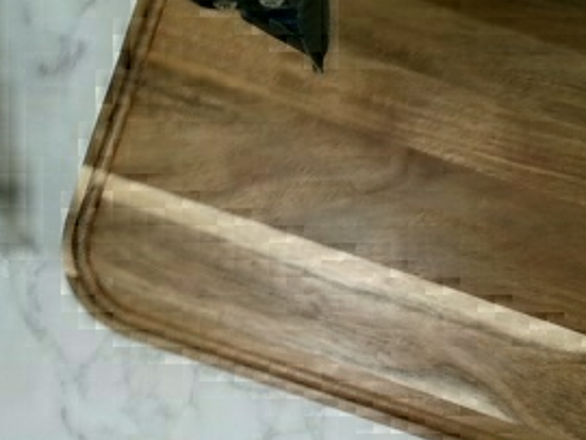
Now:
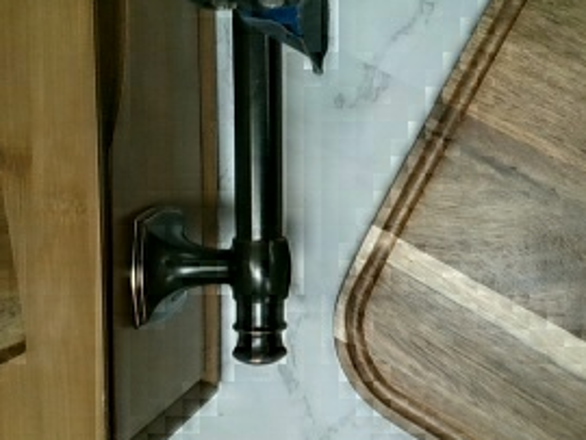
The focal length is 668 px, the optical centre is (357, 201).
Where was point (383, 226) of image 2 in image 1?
[93, 165]
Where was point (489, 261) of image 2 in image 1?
[191, 179]
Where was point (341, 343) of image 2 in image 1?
[73, 278]
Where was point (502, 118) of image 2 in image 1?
[179, 58]
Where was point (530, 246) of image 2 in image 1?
[223, 160]
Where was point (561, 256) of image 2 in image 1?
[250, 164]
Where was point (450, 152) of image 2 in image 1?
[141, 94]
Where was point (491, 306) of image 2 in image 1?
[200, 217]
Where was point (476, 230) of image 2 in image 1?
[176, 156]
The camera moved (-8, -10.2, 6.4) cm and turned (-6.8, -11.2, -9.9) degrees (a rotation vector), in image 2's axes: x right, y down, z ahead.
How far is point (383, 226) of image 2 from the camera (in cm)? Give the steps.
Match in image 1: (93, 165)
Lens distortion: small
Corrected for the turn = (93, 165) rotated by (6.8, 11.2, 9.9) degrees = (248, 56)
Shift in y = 56 - 226 = -170 px
Pixels from centre = 56 - 201 = -145 px
Depth = (focal length × move down - pixels from centre × move ahead) / shift = (668 × (-10.2) - (-145) × 6.4) / (-170) = (-6813.6 - (-928)) / (-170) = -5885.6 / (-170) = 34.6 cm
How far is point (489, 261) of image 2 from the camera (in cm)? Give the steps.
Match in image 1: (191, 179)
Lens distortion: small
Corrected for the turn = (191, 179) rotated by (6.8, 11.2, 9.9) degrees = (336, 84)
Shift in y = 84 - 261 = -177 px
Pixels from centre = 84 - 201 = -117 px
Depth = (focal length × move down - pixels from centre × move ahead) / shift = (668 × (-10.2) - (-117) × 6.4) / (-177) = (-6813.6 - (-748.8)) / (-177) = -6064.8 / (-177) = 34.3 cm
